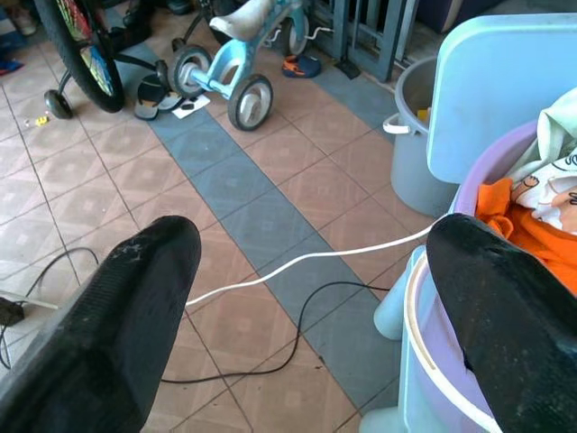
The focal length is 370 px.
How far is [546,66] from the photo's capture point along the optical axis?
34.8cm

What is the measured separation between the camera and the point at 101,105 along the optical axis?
3.754 feet

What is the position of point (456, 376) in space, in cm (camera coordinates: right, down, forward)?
(12.3, 12.2, 27.4)

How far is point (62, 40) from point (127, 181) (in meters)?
0.407

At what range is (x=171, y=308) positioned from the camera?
0.082m

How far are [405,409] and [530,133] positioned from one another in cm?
37.7

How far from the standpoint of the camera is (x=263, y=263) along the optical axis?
94.4 cm

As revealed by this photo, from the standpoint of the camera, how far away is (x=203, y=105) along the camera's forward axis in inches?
50.26

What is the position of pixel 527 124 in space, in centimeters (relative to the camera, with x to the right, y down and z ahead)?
(21.2, -8.1, 32.9)

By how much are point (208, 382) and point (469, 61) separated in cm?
77.2

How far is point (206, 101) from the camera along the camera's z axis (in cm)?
128.7

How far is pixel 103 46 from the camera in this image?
1168 mm

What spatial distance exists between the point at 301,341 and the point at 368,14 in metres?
1.052

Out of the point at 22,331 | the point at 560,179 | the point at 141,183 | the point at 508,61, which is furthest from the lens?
the point at 141,183

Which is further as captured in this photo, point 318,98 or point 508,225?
point 318,98

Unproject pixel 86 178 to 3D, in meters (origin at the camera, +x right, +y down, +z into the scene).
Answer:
(-0.643, -0.113, 1.129)

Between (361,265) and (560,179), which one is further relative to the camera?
(361,265)

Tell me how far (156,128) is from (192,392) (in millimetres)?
845

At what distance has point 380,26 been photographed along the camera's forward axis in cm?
122.0

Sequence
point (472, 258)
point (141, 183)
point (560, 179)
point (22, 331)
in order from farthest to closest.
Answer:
1. point (141, 183)
2. point (22, 331)
3. point (560, 179)
4. point (472, 258)

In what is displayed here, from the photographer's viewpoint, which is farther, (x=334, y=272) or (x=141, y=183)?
(x=141, y=183)

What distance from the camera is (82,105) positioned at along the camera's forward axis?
131.6cm

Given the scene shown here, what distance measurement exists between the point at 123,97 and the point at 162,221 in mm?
1376
